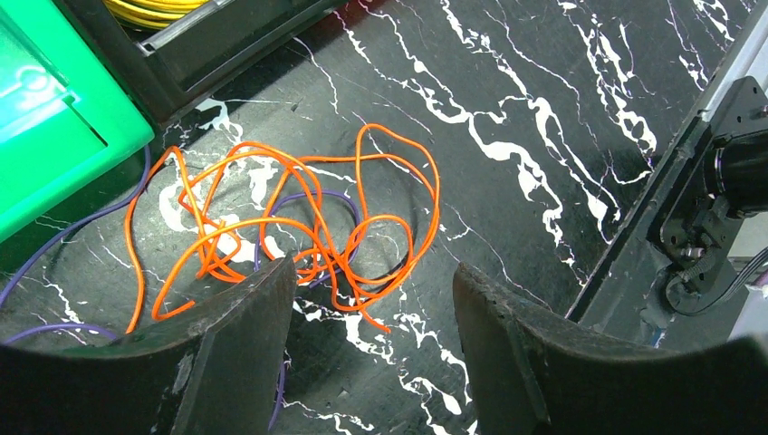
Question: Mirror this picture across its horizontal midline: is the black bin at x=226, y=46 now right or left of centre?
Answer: left

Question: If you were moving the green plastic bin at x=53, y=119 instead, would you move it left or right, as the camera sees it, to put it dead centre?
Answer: right

